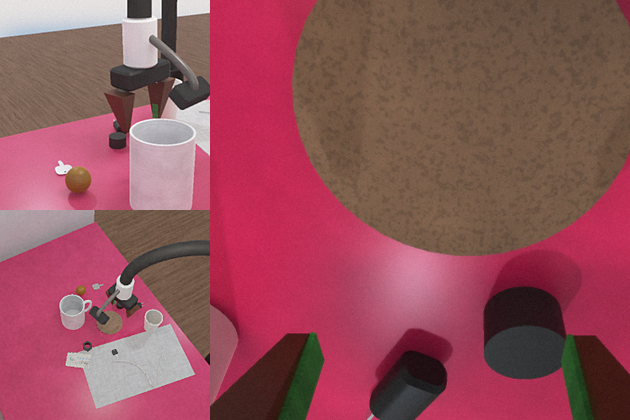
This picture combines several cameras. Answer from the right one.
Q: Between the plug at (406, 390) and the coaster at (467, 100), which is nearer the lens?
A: the coaster
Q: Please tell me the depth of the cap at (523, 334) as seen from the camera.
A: 0.151 meters
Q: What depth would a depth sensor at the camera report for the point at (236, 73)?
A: 0.130 meters
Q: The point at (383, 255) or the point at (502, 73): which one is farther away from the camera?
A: the point at (383, 255)
